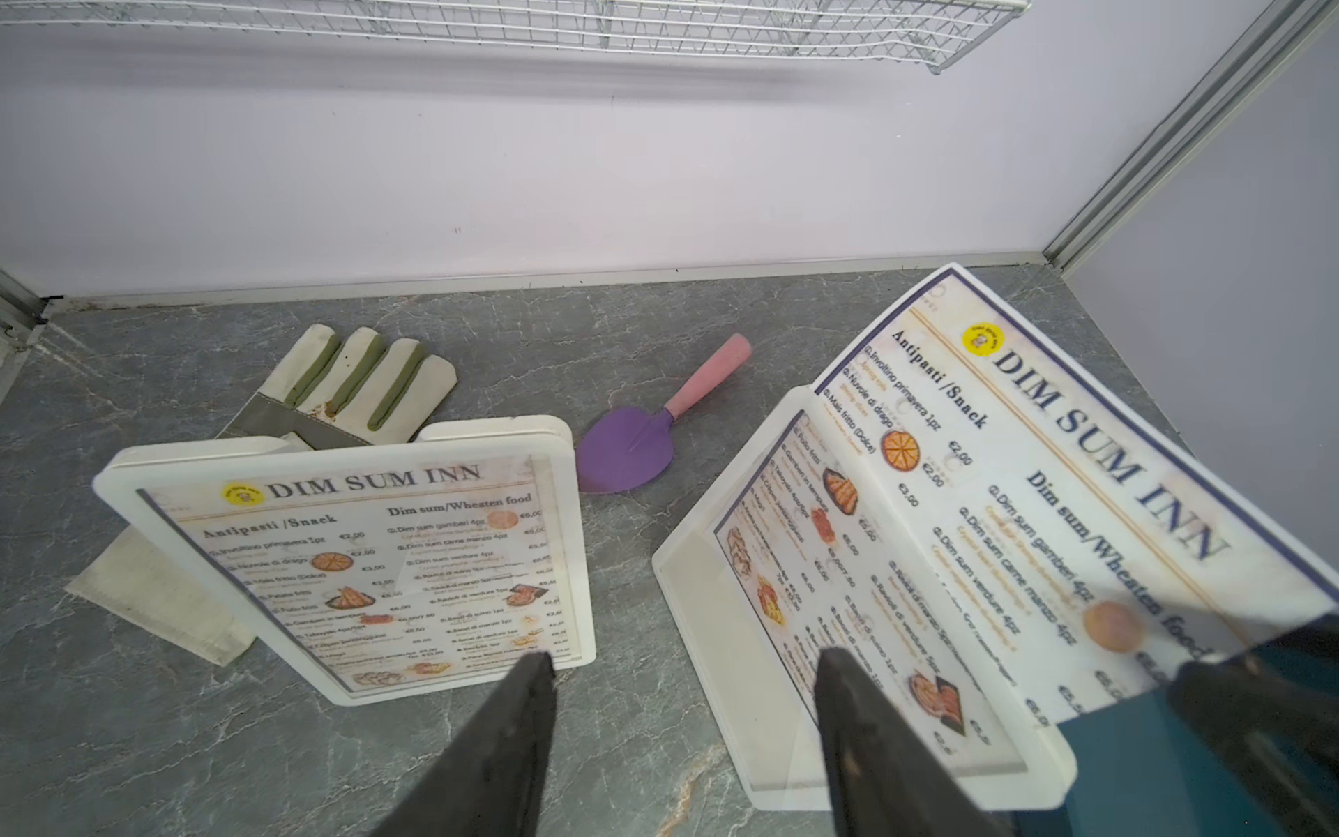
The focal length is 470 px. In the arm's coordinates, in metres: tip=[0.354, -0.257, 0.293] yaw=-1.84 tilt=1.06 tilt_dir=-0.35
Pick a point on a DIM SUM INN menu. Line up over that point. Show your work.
DIM SUM INN menu: at (1109, 568)
Where the gripper would land: (618, 725)
Error right in the picture ≈ 0.130 m
Error up in the picture ≈ 0.030 m
Picture right, in the arm's axes = (cos(yaw), sin(yaw)) = (cos(-1.84), sin(-1.84)) = (-0.266, -0.964)
Picture up, in the arm's axes = (-sin(yaw), cos(yaw)) = (0.964, -0.266)
Move = error right * picture right + error up * picture up = 0.130 * (-0.266, -0.964) + 0.030 * (0.964, -0.266) = (-0.006, -0.133) m
Goal = tip + move = (0.354, -0.257) + (-0.006, -0.133) = (0.348, -0.390) m
Length of the move = sqrt((-0.006)^2 + (-0.133)^2) = 0.133 m
Already lined up (within 0.02 m)? 0.133 >= 0.02, so no
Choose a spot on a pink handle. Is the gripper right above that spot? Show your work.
Pink handle: at (727, 358)
Where the gripper would land: (618, 725)
Error right in the picture ≈ 0.088 m
Error up in the picture ≈ 0.286 m
Picture right, in the arm's axes = (cos(yaw), sin(yaw)) = (cos(-1.84), sin(-1.84)) = (-0.266, -0.964)
Picture up, in the arm's axes = (-sin(yaw), cos(yaw)) = (0.964, -0.266)
Move = error right * picture right + error up * picture up = 0.088 * (-0.266, -0.964) + 0.286 * (0.964, -0.266) = (0.252, -0.161) m
Goal = tip + move = (0.354, -0.257) + (0.252, -0.161) = (0.606, -0.418) m
Length of the move = sqrt(0.252^2 + (-0.161)^2) = 0.299 m
Lined up (within 0.02 m)? 0.299 >= 0.02, so no
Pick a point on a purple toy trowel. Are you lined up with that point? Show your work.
Purple toy trowel: at (625, 451)
Where the gripper would land: (618, 725)
Error right in the picture ≈ -0.006 m
Error up in the picture ≈ 0.198 m
Picture right, in the arm's axes = (cos(yaw), sin(yaw)) = (cos(-1.84), sin(-1.84)) = (-0.266, -0.964)
Picture up, in the arm's axes = (-sin(yaw), cos(yaw)) = (0.964, -0.266)
Move = error right * picture right + error up * picture up = -0.006 * (-0.266, -0.964) + 0.198 * (0.964, -0.266) = (0.192, -0.047) m
Goal = tip + move = (0.354, -0.257) + (0.192, -0.047) = (0.546, -0.304) m
Length of the move = sqrt(0.192^2 + (-0.047)^2) = 0.198 m
Lined up (within 0.02 m)? 0.198 >= 0.02, so no
